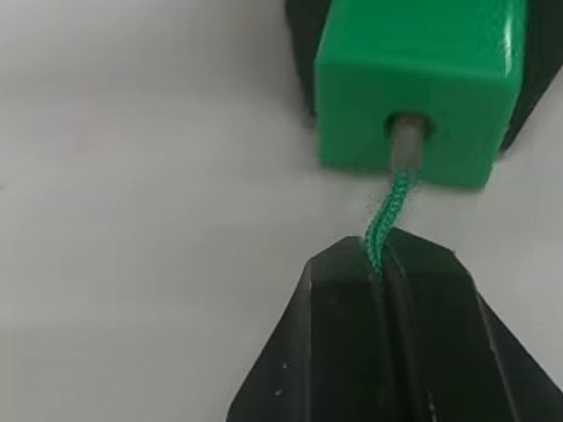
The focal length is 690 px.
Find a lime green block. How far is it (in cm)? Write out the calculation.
Pixel: (428, 11)
Edges: (320, 45), (522, 70)
Span in the image = √((522 - 320)² + (70 - 45)²) = 204 px
True span ≈ 2.9 cm
Depth = focal length × true span / span in the image = 690 × 2.9 / 204 = 9.8 cm
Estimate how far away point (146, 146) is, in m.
0.122
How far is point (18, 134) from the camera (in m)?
0.125
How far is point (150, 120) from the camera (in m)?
0.125
